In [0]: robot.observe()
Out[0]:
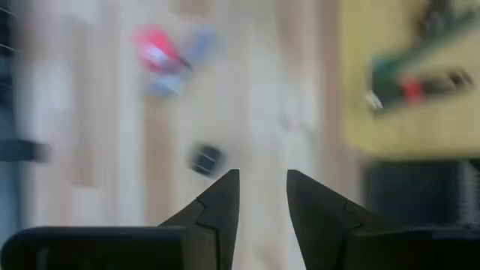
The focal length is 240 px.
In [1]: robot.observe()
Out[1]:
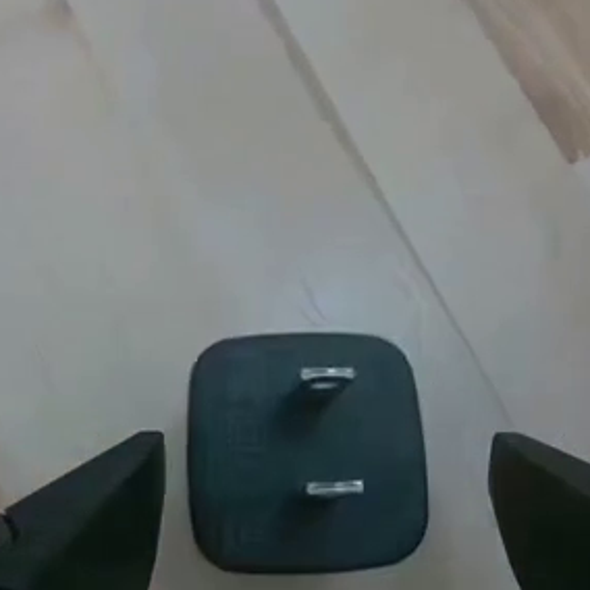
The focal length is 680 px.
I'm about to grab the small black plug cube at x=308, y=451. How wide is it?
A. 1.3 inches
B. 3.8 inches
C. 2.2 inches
A.
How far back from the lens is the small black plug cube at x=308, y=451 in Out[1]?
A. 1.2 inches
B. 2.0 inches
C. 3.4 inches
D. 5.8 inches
C.
